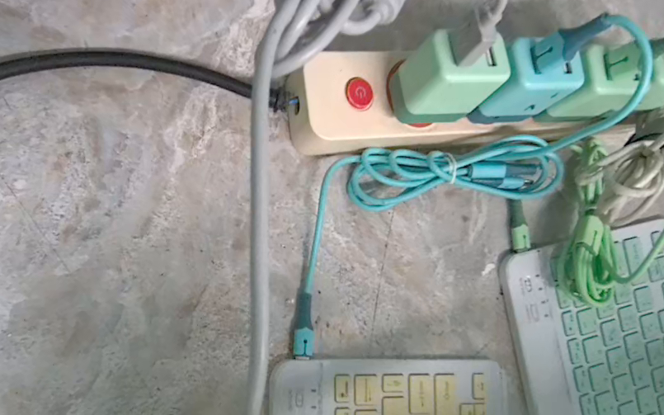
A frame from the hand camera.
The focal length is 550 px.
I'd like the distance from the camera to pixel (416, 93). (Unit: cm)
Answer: 28.8 cm.
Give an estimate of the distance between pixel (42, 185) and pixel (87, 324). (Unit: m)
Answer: 0.070 m.
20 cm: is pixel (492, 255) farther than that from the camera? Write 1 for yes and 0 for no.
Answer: 1
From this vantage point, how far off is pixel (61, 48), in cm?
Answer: 28.0 cm.
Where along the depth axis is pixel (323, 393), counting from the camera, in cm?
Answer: 30.2 cm.
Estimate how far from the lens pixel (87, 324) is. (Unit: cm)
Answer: 26.2 cm.
